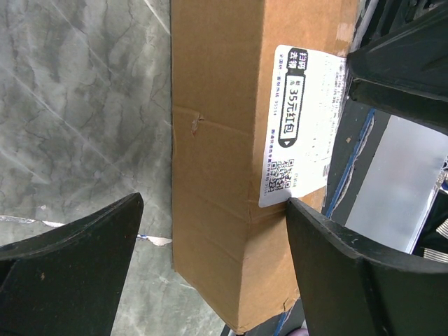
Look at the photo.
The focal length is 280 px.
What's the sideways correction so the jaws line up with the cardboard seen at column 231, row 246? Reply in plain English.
The arm's lateral step to align the jaws with the cardboard seen at column 231, row 246 is 10mm to the right.

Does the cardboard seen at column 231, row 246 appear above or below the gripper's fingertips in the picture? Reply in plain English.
In the picture, the cardboard seen at column 231, row 246 is below the gripper's fingertips.

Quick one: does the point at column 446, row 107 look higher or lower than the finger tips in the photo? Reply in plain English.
In the photo, the point at column 446, row 107 appears higher than the finger tips.

